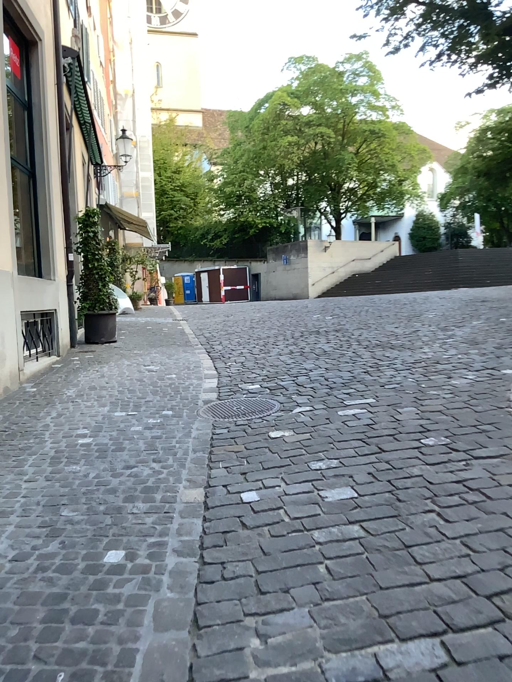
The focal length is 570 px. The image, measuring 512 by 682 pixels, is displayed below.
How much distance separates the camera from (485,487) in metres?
2.98

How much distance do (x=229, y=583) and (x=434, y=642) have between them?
78cm

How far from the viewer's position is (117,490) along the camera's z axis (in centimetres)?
314

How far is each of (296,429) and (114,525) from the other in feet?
5.78

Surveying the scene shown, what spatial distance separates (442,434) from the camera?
3848 millimetres

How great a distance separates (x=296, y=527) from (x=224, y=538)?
341mm

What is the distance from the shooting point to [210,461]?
3604 mm

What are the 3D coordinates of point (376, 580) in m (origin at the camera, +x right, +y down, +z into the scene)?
(0.47, 0.95, 2.19)

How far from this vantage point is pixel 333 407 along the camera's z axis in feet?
15.4

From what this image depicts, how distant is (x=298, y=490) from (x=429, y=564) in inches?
36.4

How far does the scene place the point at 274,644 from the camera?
6.09ft

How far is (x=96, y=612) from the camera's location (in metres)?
2.05

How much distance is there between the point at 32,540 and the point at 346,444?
6.60 ft

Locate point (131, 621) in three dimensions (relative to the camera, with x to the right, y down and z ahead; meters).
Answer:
(-0.44, 1.01, 2.00)

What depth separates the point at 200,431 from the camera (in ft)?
13.8

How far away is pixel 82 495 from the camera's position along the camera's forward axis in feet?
10.1

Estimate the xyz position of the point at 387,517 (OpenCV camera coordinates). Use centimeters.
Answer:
(63, 87, 270)
